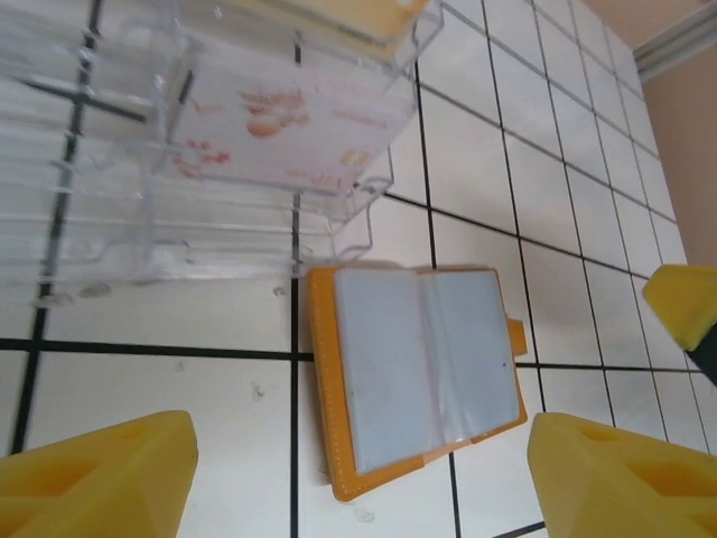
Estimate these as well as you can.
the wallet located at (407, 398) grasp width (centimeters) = 10.1
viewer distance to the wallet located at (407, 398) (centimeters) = 22.4
